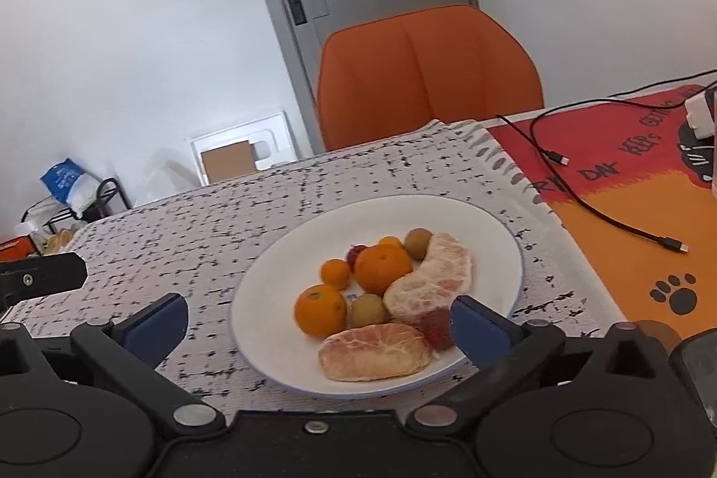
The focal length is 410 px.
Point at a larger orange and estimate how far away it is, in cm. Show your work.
Position in the image: (379, 266)
Endpoints: (359, 283), (403, 248)
Size in pixels = sqrt((403 - 359)**2 + (283 - 248)**2) = 56 px
Physical size ~ 4.0 cm
Depth = focal length * physical size / size in pixels = 410 * 4.0 / 56 = 29.3 cm
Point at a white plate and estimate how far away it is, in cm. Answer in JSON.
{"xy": [269, 340], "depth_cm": 26.7}
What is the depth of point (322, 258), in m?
0.347
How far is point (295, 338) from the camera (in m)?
0.281
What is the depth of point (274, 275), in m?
0.326
